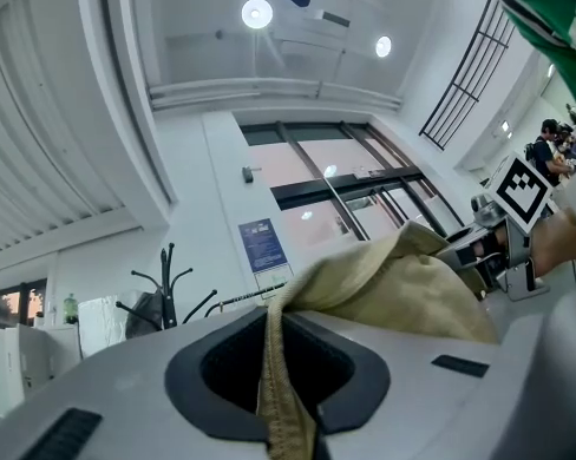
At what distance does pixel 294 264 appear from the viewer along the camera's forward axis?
1.44m

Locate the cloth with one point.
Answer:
(282,414)

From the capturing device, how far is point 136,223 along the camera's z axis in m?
1.25

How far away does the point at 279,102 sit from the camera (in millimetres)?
3060

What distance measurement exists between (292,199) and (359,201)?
40.41 inches

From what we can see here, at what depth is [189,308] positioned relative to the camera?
3.662ft

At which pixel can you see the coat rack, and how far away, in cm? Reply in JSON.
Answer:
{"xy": [164, 286], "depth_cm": 58.6}

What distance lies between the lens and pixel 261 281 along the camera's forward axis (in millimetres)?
1321

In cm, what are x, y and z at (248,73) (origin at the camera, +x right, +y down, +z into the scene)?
(-64.7, -281.3, 249.1)

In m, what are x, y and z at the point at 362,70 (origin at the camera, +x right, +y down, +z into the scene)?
(1.827, -3.631, 3.113)

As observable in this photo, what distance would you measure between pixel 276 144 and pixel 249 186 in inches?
59.74

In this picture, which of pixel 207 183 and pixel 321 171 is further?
pixel 321 171

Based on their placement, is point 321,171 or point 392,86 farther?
point 392,86

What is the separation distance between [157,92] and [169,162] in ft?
5.04

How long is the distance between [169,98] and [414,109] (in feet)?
18.69

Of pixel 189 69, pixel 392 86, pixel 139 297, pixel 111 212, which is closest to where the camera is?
pixel 139 297

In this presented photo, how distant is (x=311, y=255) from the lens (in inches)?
75.81

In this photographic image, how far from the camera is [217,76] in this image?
231.6 cm

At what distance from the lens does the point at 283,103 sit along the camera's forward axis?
3080 mm
